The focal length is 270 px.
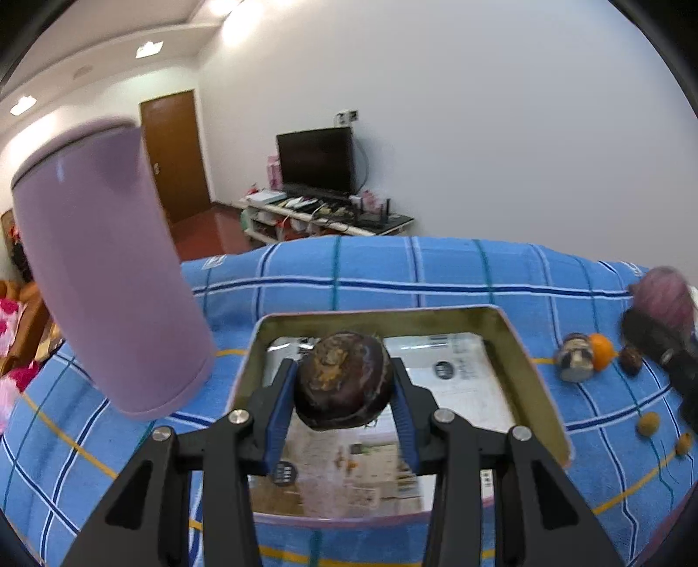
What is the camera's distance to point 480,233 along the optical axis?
123.6 cm

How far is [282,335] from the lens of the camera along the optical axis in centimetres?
22.4

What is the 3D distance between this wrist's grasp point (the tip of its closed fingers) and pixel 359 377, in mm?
36

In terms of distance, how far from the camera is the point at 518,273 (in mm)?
242

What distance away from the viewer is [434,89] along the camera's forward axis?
99.0 centimetres

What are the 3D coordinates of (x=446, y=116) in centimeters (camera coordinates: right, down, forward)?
(52.9, -91.7, 103.5)

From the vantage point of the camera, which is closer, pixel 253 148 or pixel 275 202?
pixel 275 202

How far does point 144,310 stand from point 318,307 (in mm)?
154

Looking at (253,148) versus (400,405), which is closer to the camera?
(400,405)

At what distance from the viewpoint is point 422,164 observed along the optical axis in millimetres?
1283

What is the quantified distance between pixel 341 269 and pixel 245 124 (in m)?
2.925

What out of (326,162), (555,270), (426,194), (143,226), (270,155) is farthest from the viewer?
(270,155)

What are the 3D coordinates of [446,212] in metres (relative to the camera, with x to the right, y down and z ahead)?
(0.575, -0.472, 1.325)

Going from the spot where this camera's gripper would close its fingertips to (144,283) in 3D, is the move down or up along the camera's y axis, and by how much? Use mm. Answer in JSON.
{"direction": "up", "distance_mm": 45}

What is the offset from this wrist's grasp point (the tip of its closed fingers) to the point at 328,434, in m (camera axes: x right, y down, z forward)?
(-0.009, 0.060, 0.040)

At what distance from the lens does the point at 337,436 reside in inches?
6.65

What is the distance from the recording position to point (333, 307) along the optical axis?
9.78 inches

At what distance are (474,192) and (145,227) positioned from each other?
54.31 inches

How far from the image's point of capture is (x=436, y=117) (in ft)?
3.534

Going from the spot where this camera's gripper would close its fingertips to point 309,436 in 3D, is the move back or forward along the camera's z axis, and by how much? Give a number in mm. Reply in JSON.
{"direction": "forward", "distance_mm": 39}

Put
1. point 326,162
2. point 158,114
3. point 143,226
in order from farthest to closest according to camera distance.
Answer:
1. point 158,114
2. point 326,162
3. point 143,226

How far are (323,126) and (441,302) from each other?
6.125 ft

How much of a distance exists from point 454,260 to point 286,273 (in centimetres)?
17.3

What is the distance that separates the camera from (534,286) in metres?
0.235

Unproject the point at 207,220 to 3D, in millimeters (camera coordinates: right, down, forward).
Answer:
(-1889, -1097, 3322)

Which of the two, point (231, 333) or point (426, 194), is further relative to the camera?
point (426, 194)

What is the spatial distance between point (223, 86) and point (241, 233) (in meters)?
1.951
